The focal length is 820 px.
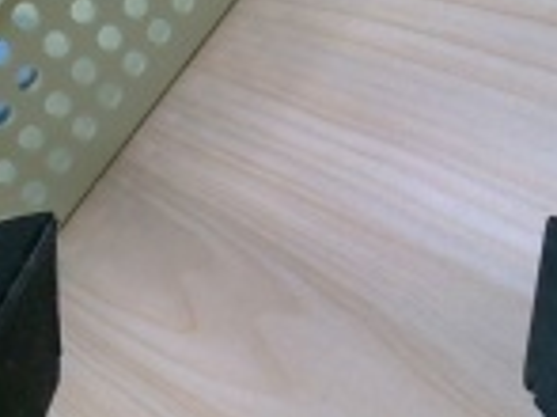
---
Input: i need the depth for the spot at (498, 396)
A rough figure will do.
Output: 21 cm.
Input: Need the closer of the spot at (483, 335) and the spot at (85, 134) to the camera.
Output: The spot at (483, 335).
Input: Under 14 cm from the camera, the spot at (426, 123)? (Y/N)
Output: N.
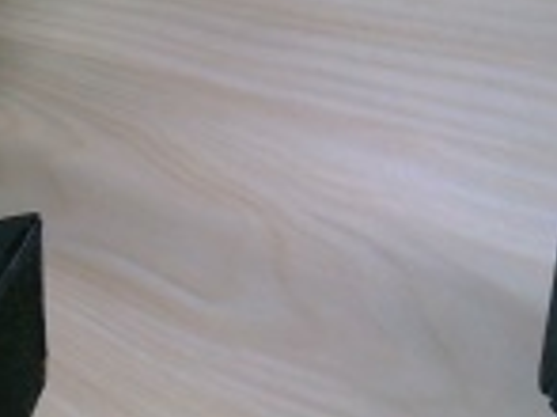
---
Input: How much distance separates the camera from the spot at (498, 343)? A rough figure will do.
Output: 18 cm.
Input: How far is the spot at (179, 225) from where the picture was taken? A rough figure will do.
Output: 23 cm.
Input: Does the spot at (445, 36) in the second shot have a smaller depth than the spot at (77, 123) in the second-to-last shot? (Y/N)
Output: Y.
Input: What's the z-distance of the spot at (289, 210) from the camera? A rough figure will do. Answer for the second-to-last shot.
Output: 26 cm.
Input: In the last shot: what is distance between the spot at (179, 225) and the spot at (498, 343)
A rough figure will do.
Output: 10 cm.
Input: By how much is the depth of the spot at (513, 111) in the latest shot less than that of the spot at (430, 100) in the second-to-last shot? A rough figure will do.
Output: 6 cm.
